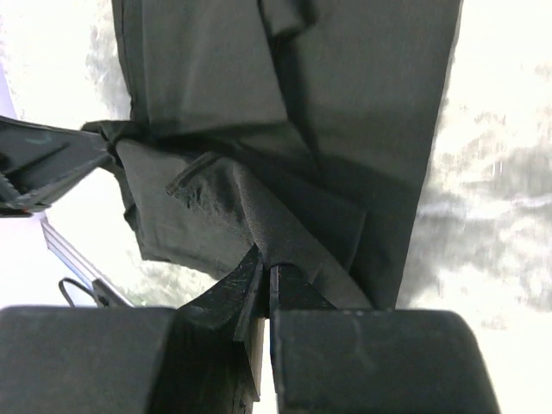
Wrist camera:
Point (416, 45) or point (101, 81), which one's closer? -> Point (416, 45)
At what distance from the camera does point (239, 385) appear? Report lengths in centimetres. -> 6.6cm
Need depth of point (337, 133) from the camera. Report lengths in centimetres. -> 19.8cm
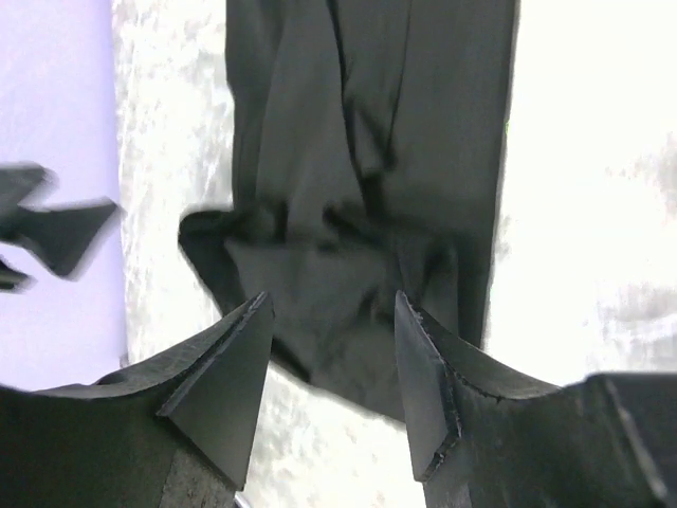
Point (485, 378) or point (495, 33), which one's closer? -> Point (485, 378)
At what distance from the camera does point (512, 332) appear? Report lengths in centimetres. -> 25.0cm
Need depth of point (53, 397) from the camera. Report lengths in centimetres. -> 4.2cm
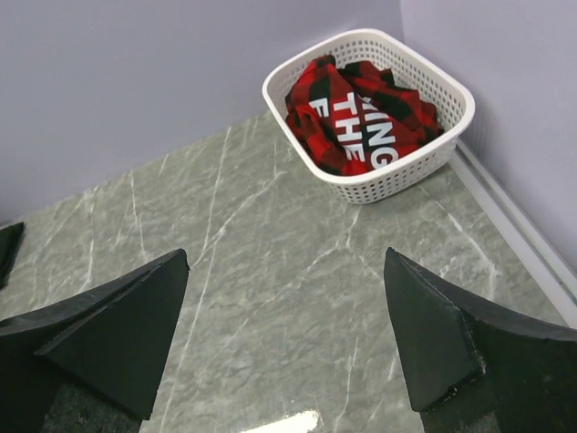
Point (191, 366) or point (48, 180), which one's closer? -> Point (191, 366)
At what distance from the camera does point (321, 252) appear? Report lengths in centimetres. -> 50.8cm
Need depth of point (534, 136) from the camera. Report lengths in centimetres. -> 40.7cm
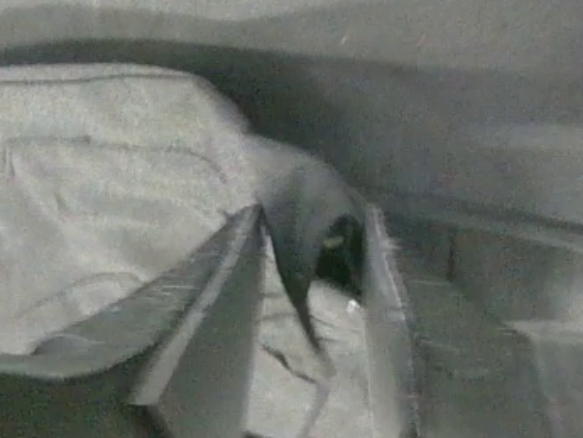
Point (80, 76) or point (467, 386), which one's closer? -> Point (467, 386)
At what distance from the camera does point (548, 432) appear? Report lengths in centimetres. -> 3.2cm
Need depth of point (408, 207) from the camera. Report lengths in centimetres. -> 20.1cm
